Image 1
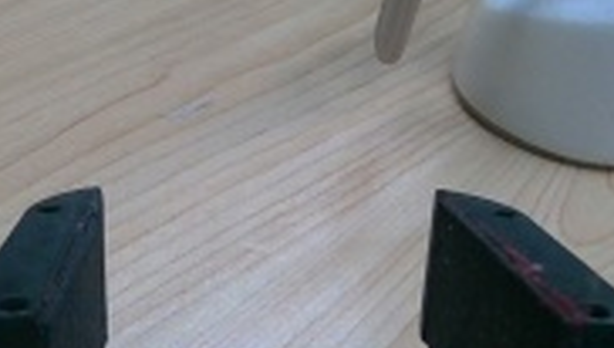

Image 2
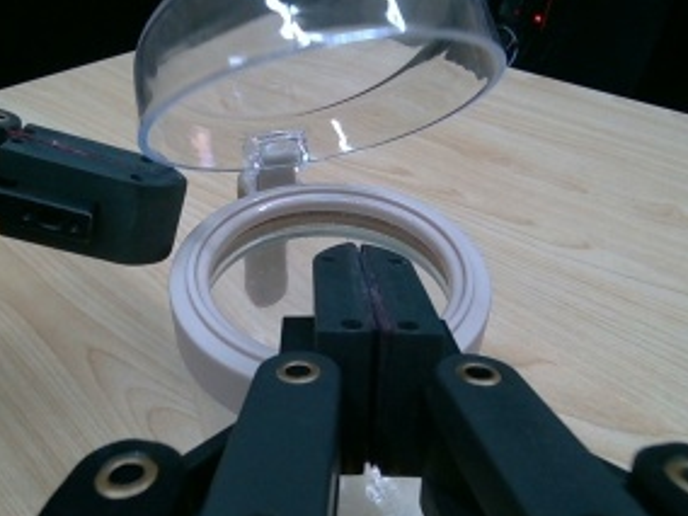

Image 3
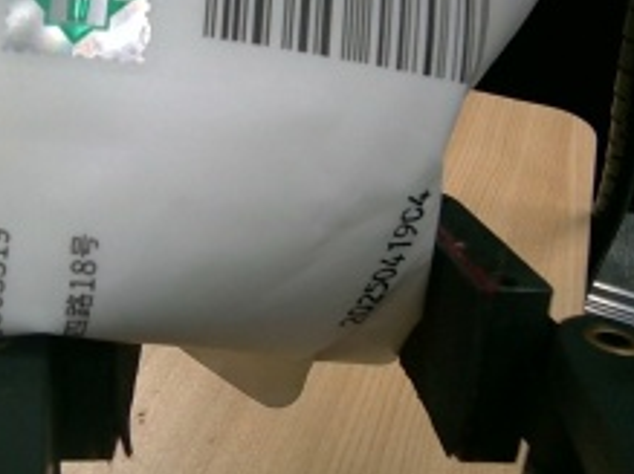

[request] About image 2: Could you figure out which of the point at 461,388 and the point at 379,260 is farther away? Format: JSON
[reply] {"value": "point at 379,260"}
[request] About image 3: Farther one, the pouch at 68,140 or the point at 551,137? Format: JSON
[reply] {"value": "point at 551,137"}
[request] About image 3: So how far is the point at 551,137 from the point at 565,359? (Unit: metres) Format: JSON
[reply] {"value_m": 0.293}
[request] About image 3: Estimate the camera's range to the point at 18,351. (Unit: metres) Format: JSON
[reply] {"value_m": 0.059}
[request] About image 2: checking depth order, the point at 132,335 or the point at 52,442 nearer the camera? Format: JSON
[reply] {"value": "point at 52,442"}
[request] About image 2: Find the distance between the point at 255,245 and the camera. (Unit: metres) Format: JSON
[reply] {"value_m": 0.153}
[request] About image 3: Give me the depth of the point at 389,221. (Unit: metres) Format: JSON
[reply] {"value_m": 0.072}
